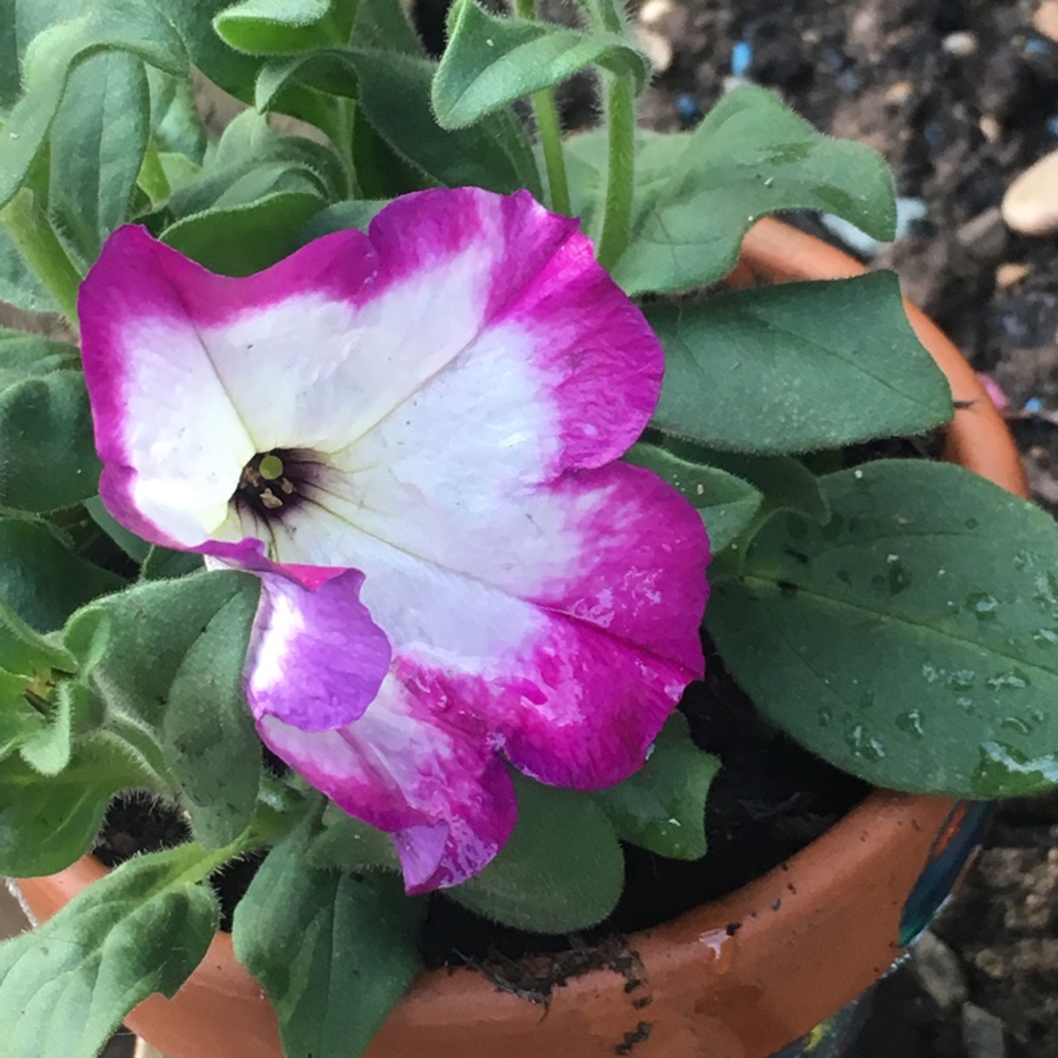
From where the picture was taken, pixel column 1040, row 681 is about 250 mm away.
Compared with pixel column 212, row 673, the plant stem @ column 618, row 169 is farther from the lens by 51 mm.
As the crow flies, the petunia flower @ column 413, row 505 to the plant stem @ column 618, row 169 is 57 mm.
